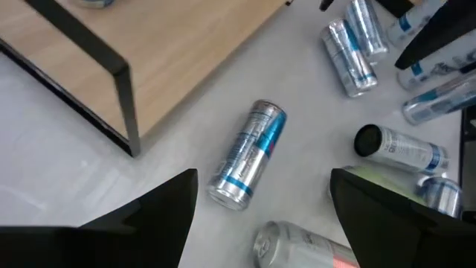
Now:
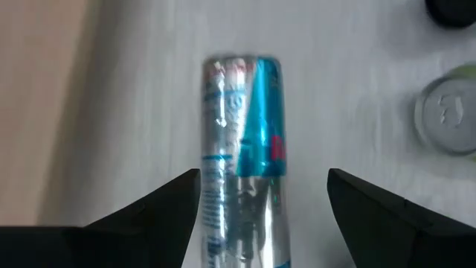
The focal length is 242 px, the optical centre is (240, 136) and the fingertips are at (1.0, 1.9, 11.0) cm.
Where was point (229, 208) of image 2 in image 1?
[243, 153]
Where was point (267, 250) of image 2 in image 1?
[248, 178]
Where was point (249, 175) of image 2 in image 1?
[258, 146]
